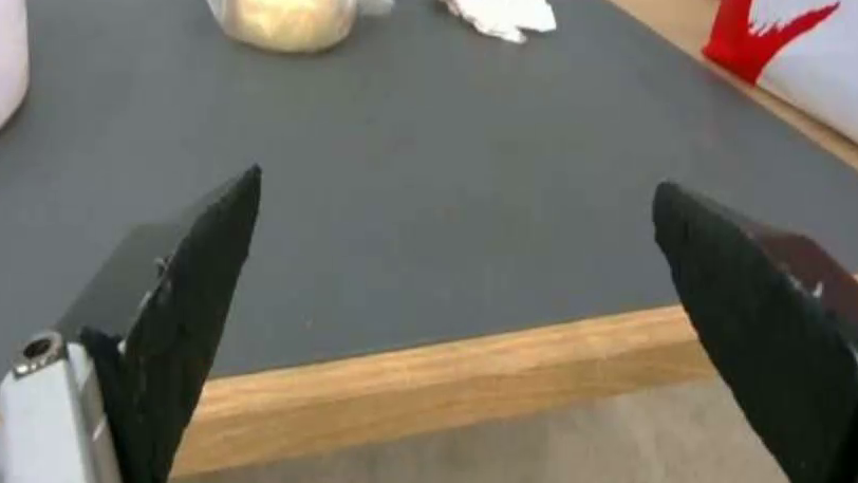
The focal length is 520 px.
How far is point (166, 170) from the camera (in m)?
0.26
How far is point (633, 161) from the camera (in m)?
0.32
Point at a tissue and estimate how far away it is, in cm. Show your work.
Pixel: (496, 10)
Edge pixels: (441, 2), (554, 21)
Size in the image = √((554 − 441)² + (21 − 2)²) = 115 px
Actual size ≈ 10.3 cm
Distance from the camera = focal length × actual size ÷ size in the image = 520 × 10.3 ÷ 115 = 46.6 cm
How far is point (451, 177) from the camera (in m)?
0.28
